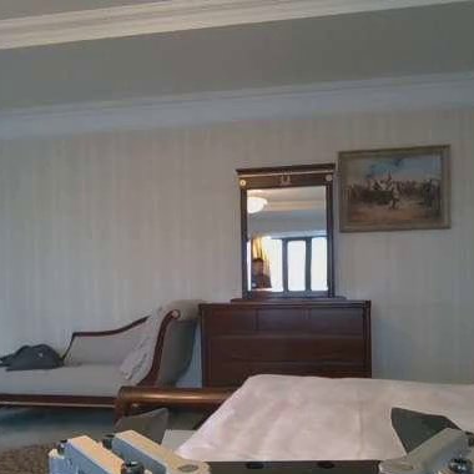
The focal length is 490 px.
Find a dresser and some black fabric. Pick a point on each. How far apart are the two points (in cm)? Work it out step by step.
Dresser: at (306, 337), depth ≈ 315.2 cm
Black fabric: at (31, 356), depth ≈ 358.9 cm
Gap in the image plane ≈ 196.8 cm
Depth gap = 358.9 - 315.2 = 43.7 cm
Straight-line distance = sqrt(gap in the image plane^2 + depth gap^2) = sqrt(196.8^2 + 43.7^2) = 201.6 cm
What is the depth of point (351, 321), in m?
3.110
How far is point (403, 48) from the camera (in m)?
2.970
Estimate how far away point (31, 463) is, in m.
2.656
